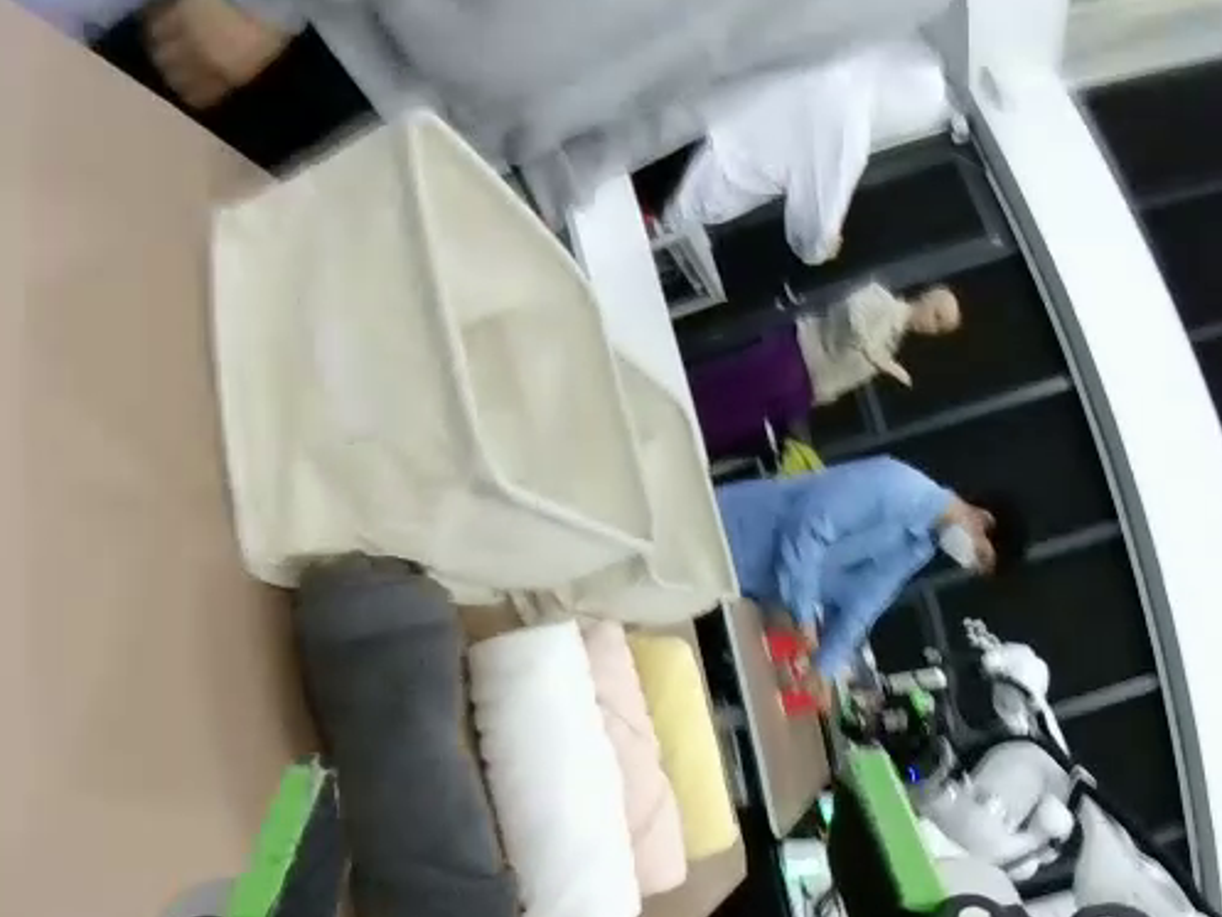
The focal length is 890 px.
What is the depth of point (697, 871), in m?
0.933
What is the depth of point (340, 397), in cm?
39.8
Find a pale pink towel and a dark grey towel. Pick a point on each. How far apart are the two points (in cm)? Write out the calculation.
Pale pink towel: pixel (650, 800), depth: about 65.9 cm
Dark grey towel: pixel (382, 642), depth: about 40.3 cm
Difference across the image: about 21.2 cm
Depth difference = 65.9 - 40.3 = 25.6 cm
Total distance = sqrt(difference across the image^2 + depth difference^2) = sqrt(21.2^2 + 25.6^2) = 33.2 cm
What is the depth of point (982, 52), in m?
3.622
